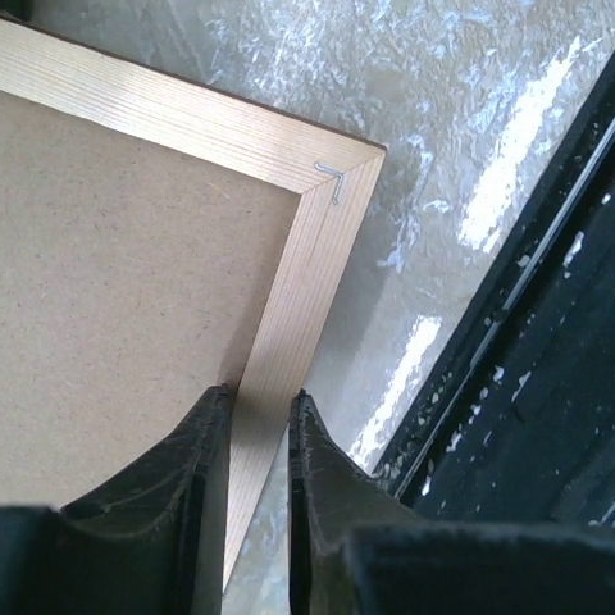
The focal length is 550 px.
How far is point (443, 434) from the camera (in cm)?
17.9
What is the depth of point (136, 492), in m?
0.080
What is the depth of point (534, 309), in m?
0.162
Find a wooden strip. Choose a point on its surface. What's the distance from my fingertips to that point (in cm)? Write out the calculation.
Where the fingertips would meet: pixel (262, 403), depth ≈ 14.8 cm
Wooden strip: pixel (164, 109), depth ≈ 13.5 cm
Ahead = object depth - fingertip depth = 13.5 - 14.8 = -1.3 cm
Right of the fingertips ≈ -2.3 cm
Down from the fingertips ≈ -7.4 cm
Total distance = √(ahead² + right² + down²) = √((-1.3)² + (-2.3)² + (-7.4)²) = 7.9 cm
